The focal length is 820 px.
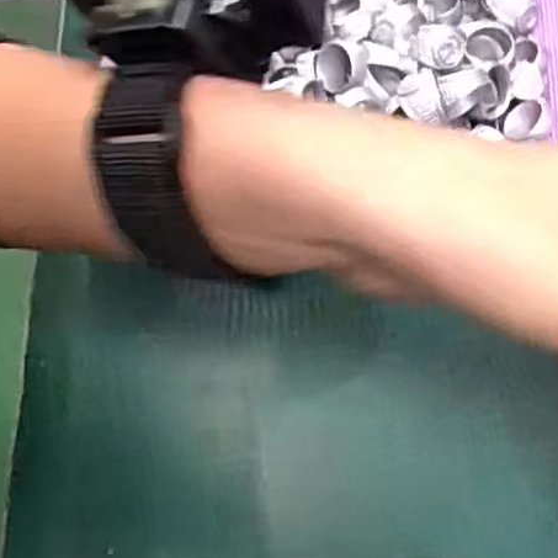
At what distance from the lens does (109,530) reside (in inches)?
12.79

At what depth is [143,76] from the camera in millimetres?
204

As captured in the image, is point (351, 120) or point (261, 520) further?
point (261, 520)

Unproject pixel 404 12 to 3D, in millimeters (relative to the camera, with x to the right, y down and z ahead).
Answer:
(59, -125, 380)

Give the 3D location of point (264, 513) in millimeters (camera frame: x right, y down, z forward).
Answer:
(-6, 96, 338)

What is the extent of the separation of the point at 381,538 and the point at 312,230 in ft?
0.617

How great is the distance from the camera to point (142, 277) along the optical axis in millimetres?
366

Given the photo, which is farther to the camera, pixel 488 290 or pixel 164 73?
pixel 164 73

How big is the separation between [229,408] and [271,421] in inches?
0.74

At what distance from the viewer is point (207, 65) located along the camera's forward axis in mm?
203

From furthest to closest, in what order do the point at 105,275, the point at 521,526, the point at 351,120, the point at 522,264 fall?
the point at 105,275, the point at 521,526, the point at 351,120, the point at 522,264

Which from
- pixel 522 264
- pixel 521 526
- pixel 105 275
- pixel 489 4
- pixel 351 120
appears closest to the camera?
pixel 522 264

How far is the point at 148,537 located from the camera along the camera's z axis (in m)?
0.326

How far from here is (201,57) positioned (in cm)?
20.0

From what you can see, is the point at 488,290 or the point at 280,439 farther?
the point at 280,439

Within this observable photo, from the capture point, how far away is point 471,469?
34.4 centimetres

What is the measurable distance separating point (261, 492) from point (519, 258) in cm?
20.8

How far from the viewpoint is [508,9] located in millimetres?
435

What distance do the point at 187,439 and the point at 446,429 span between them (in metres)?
0.111

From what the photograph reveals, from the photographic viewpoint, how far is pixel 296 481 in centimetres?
34.4

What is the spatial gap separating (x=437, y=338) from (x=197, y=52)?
206mm

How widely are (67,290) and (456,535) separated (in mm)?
192

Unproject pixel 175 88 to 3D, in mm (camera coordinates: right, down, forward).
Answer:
(-25, -47, 202)
